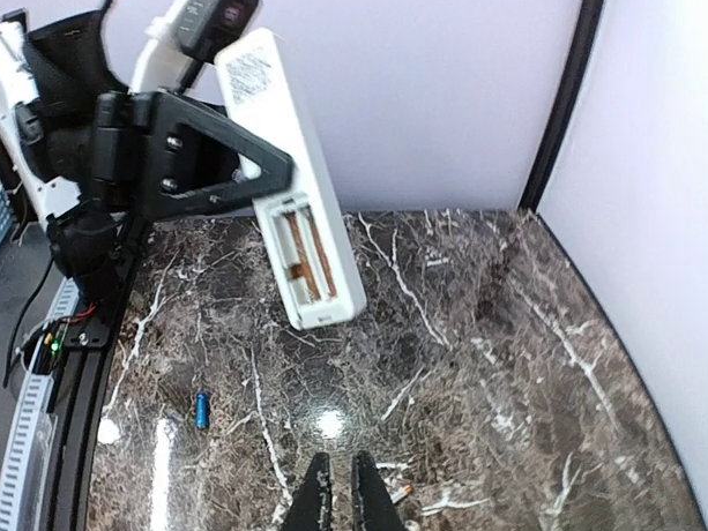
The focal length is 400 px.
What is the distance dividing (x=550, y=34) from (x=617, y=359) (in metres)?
0.53

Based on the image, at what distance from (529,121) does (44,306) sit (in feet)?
2.83

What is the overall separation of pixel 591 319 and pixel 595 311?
2.3 centimetres

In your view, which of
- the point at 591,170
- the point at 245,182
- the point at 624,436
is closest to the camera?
the point at 245,182

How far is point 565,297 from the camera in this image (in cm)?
56.0

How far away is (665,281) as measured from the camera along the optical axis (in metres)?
0.44

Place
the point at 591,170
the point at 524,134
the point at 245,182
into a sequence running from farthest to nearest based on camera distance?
the point at 524,134, the point at 591,170, the point at 245,182

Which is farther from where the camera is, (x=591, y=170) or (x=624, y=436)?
(x=591, y=170)

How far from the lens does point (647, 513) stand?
0.31 meters

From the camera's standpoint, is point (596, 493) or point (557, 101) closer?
point (596, 493)

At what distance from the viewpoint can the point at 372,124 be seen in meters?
0.61

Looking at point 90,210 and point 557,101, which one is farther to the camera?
point 557,101

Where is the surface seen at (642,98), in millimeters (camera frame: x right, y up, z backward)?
(427, 244, -441)

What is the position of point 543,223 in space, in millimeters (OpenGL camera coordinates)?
(372, 82, -714)

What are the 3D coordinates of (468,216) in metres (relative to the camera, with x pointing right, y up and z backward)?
(0.205, 0.087, -0.685)

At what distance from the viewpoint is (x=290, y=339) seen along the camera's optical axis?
0.47 meters

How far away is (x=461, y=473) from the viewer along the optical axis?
363mm

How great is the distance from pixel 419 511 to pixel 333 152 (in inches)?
20.82

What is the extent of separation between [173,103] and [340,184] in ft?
1.70

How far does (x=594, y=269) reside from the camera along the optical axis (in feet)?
1.94

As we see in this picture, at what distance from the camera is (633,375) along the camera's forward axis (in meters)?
0.46

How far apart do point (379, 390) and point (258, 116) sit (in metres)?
0.34

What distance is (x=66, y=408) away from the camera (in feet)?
1.18
